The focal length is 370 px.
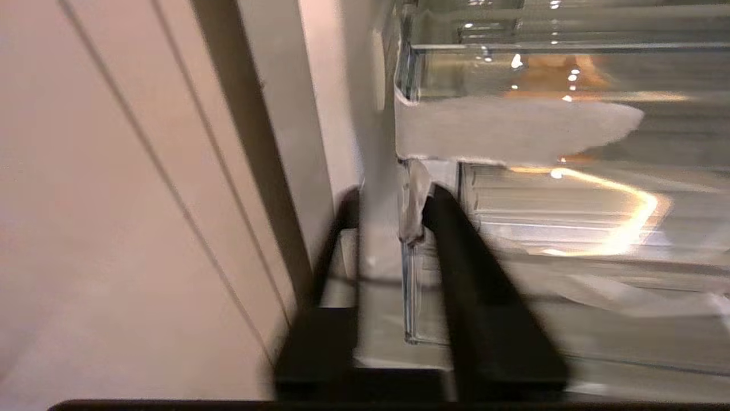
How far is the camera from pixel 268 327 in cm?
41.0
